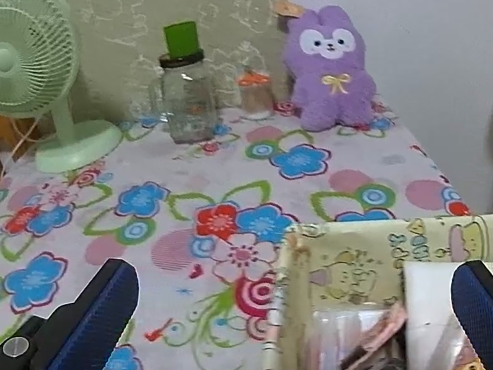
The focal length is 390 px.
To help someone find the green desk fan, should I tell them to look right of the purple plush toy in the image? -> no
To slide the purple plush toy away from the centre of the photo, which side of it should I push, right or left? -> left
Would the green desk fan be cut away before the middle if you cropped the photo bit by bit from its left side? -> yes
